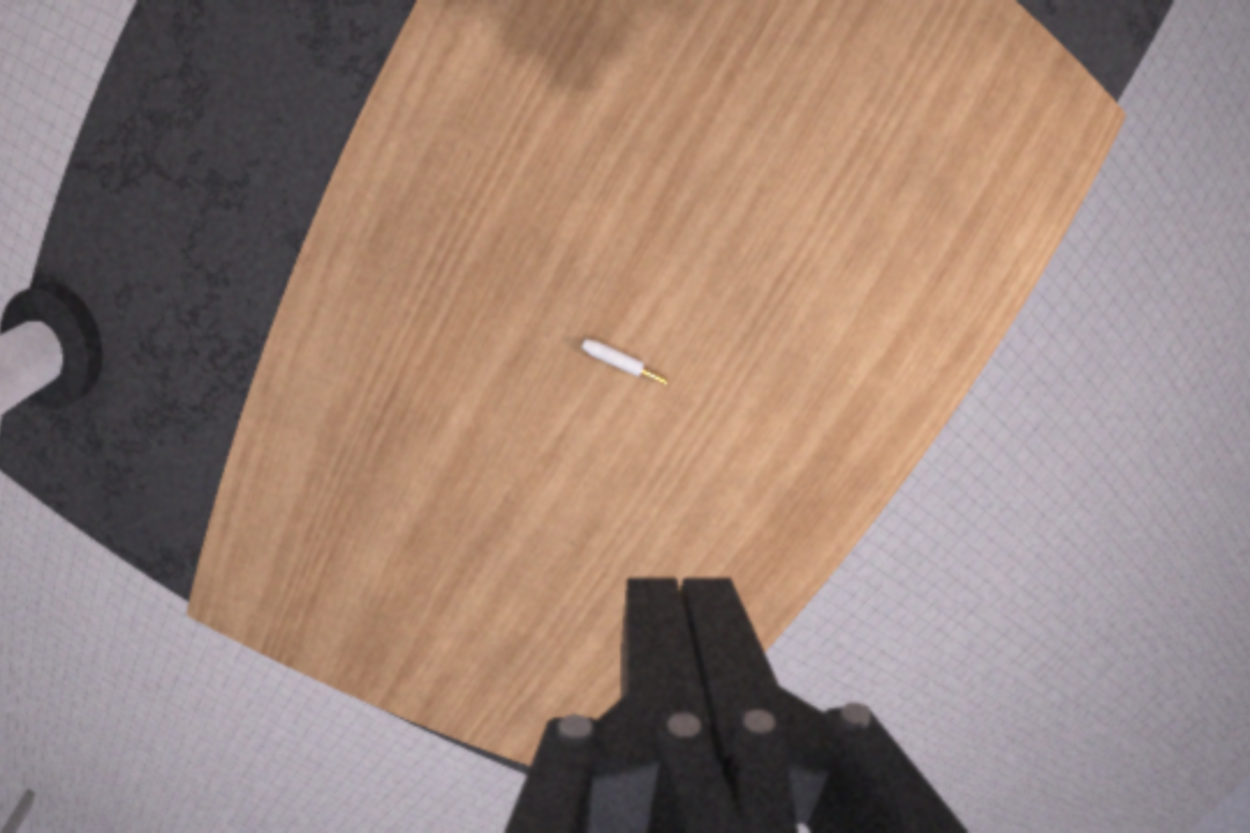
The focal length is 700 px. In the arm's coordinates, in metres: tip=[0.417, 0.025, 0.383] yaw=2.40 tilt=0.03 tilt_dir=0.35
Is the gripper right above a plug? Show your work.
Plug: pixel (619, 359)
Spot straight below the gripper: (608, 287)
Error right in the picture ≈ 0.007 m
Error up in the picture ≈ -0.041 m
Picture right, in the arm's axes = (cos(yaw), sin(yaw)) = (cos(2.40), sin(2.40)) = (-0.737, 0.675)
Picture up, in the arm's axes = (-sin(yaw), cos(yaw)) = (-0.675, -0.737)
Move = error right × picture right + error up × picture up = 0.007 × (-0.737, 0.675) + (-0.041) × (-0.675, -0.737) = (0.023, 0.035) m
Target = tip + move = (0.417, 0.025) + (0.023, 0.035) = (0.440, 0.060) m
Distance to move = √(0.023² + 0.035²) = 0.042 m
Lined up (within 0.02 m)? 0.042 ≥ 0.02, so no
